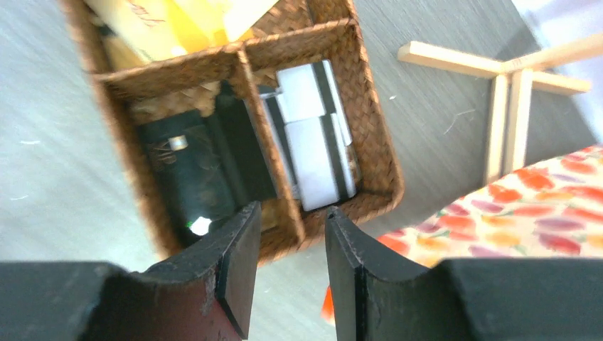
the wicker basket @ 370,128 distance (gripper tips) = 5.9 in
